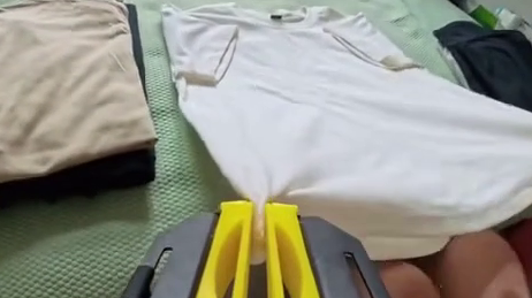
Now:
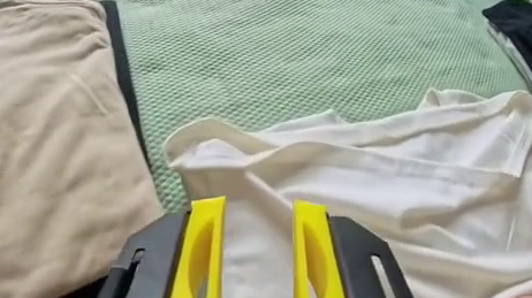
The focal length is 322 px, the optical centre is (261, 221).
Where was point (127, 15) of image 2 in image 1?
[142, 17]
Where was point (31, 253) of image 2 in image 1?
[68, 136]
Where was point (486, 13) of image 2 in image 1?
[436, 33]
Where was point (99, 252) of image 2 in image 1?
[111, 138]
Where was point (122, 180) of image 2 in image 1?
[131, 104]
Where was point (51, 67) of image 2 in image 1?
[90, 40]
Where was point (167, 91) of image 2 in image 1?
[166, 68]
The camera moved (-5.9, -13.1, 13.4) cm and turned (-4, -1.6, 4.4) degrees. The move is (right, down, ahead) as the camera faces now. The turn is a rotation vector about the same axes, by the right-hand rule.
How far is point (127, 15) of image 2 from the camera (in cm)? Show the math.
Match in image 1: (142, 17)
Lens distortion: too large to triangulate
Estimated depth: about 42.5 cm
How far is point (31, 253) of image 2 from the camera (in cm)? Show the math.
Match in image 1: (68, 136)
Lens distortion: too large to triangulate
Estimated depth: about 20.3 cm
